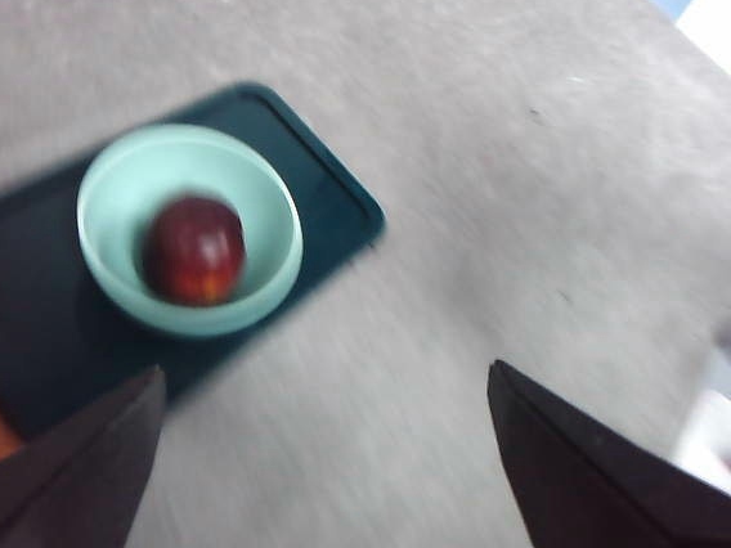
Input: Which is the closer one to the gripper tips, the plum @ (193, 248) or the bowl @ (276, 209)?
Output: the plum
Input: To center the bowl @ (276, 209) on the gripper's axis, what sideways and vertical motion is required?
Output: left by 3.4 cm, down by 3.9 cm
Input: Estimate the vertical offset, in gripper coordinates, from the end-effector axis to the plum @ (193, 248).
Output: down by 4.5 cm
